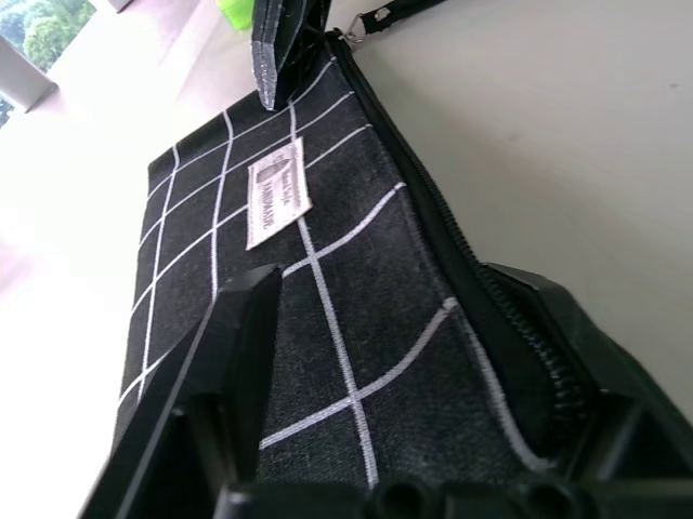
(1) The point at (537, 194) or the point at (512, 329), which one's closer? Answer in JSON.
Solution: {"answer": "point at (512, 329)"}
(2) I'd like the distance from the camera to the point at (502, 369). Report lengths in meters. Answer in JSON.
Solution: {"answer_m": 0.081}
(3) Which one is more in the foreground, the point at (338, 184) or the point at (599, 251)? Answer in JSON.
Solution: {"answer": "point at (599, 251)"}
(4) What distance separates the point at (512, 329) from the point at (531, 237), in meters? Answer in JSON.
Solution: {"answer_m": 0.034}
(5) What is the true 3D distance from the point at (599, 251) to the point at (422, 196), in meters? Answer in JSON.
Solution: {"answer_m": 0.046}
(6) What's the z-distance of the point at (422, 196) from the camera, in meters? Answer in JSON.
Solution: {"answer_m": 0.120}
